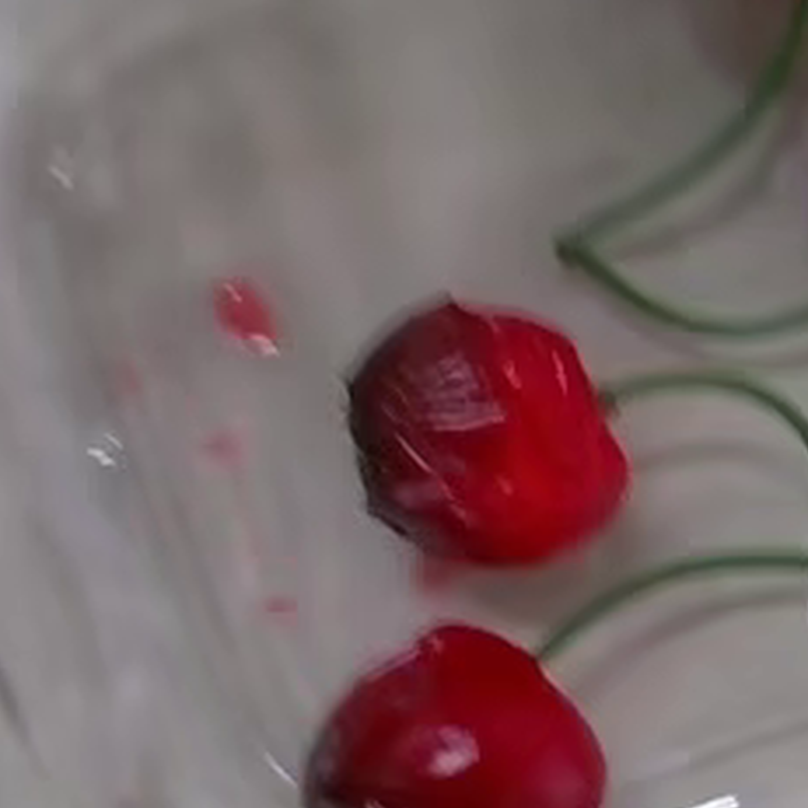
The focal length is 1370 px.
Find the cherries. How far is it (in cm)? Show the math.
Pixel: (487, 428)
Opposite edges: (425, 312), (532, 563)
Span in the image = √((532 − 425)² + (563 − 312)²) = 273 px
Real span ≈ 3.2 cm
Distance from the camera = focal length × real span / span in the image = 1370 × 3.2 / 273 = 16.1 cm
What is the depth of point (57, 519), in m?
0.182
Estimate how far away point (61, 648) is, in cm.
18.1
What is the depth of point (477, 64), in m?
0.172
